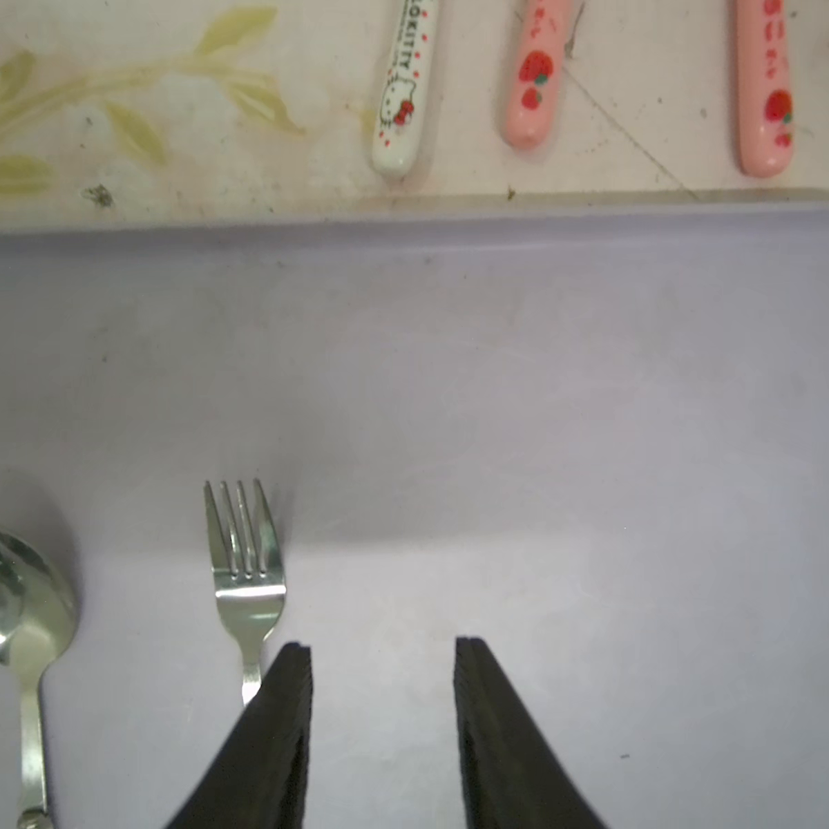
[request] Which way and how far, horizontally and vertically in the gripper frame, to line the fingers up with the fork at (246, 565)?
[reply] left: 4.7 centimetres, then down: 2.8 centimetres
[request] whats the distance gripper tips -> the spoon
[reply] 12.5 centimetres
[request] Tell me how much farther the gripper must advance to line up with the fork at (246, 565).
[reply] 5.6 centimetres
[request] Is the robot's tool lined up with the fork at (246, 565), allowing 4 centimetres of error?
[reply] no
